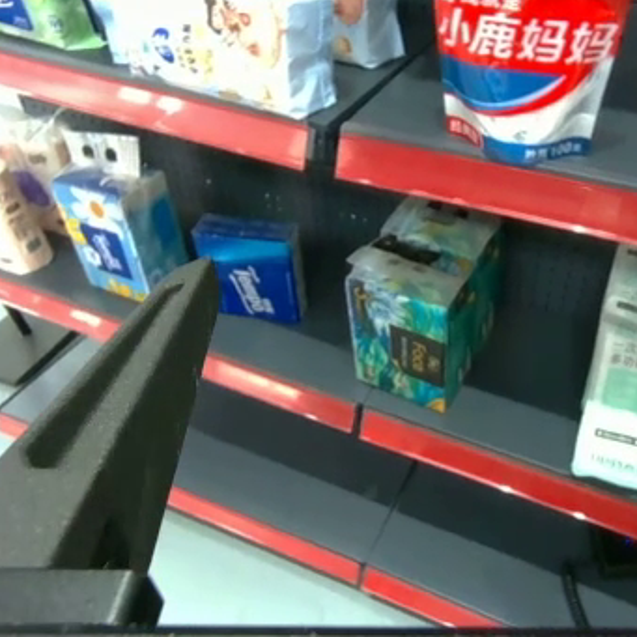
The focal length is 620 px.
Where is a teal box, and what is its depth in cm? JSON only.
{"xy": [120, 217], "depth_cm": 80.8}
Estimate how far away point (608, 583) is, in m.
0.989
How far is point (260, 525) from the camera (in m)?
1.033
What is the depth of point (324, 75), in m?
0.550
